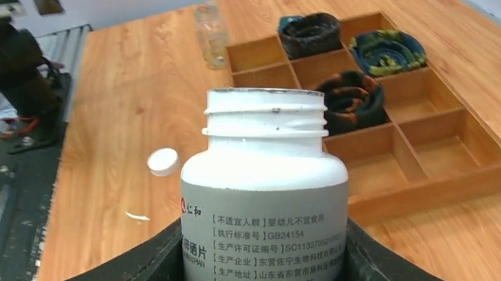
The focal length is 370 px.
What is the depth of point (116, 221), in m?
0.428
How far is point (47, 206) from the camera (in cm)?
45.9
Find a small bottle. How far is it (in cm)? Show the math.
Location: (213, 35)
Endpoints: (208, 2), (218, 68)
Span in the image = √((218 - 208)² + (68 - 2)²) = 67 px
True span ≈ 10.2 cm
Distance = focal length · true span / span in the image = 370 · 10.2 / 67 = 56.3 cm
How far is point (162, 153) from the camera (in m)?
0.482
